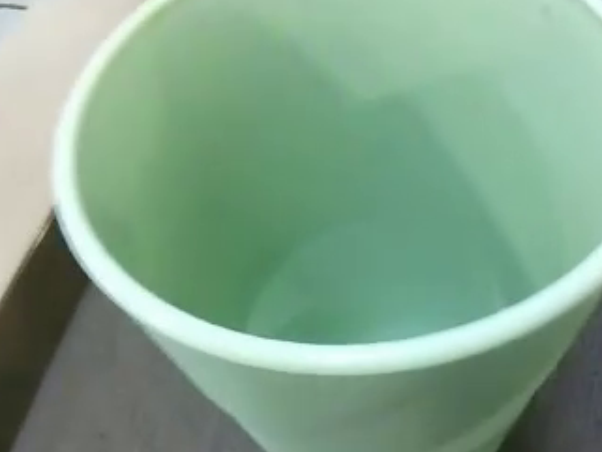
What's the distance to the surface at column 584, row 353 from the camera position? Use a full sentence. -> The surface at column 584, row 353 lies at roughly 22.9 cm from the camera.
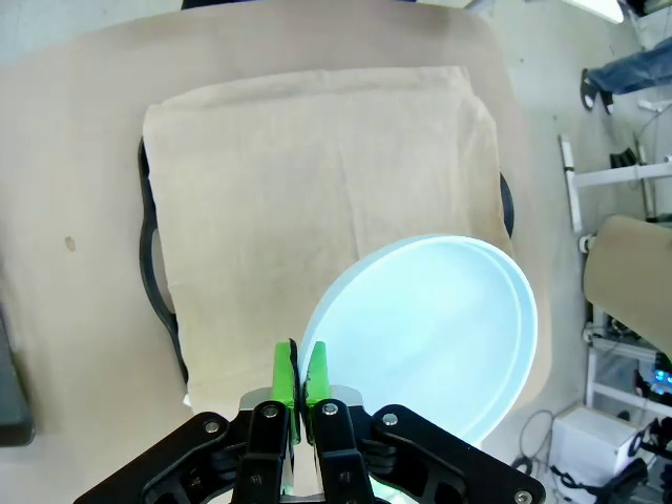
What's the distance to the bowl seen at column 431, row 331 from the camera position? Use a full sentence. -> The bowl seen at column 431, row 331 lies at roughly 17.0 cm from the camera.
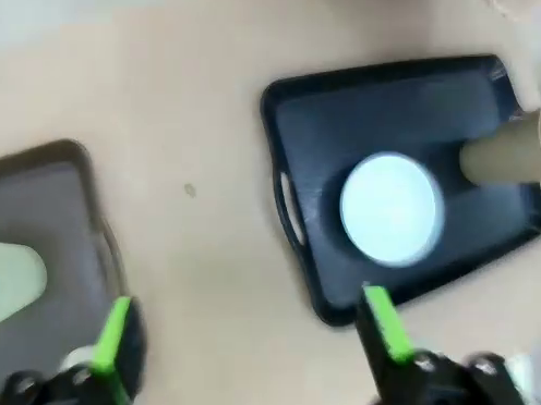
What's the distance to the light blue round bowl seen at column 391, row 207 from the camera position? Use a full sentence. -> The light blue round bowl seen at column 391, row 207 lies at roughly 41.1 cm from the camera.
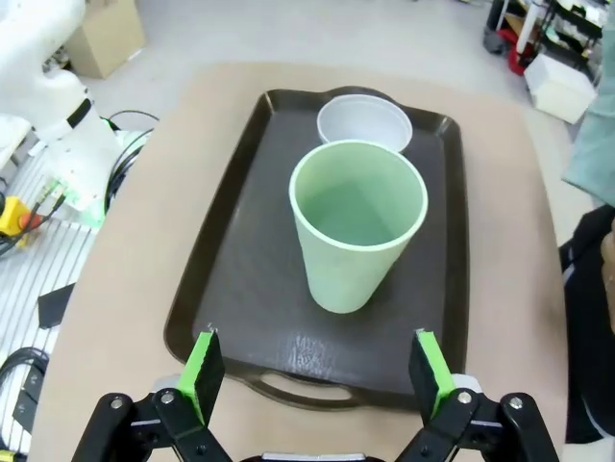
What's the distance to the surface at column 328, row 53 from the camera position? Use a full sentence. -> The surface at column 328, row 53 lies at roughly 207.0 cm from the camera.
